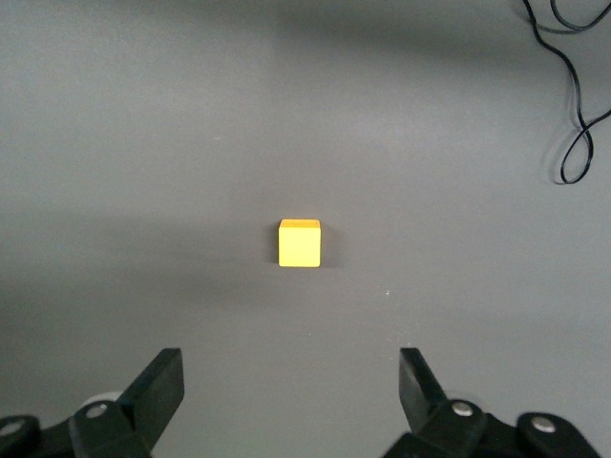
Input: Can you tell how far the spot at (x=285, y=33) is from the camera?
Output: about 441 mm
Input: Where along the depth axis is the spot at (x=83, y=105), counting from the camera?
Output: about 456 mm
Input: Does the spot at (x=236, y=336) fall at a range of less than 260 mm from the camera? (yes/no)
Output: no
Input: In this photo, does the spot at (x=44, y=263) lie less than 300 mm from the point the shot was taken from? (yes/no)
Output: no
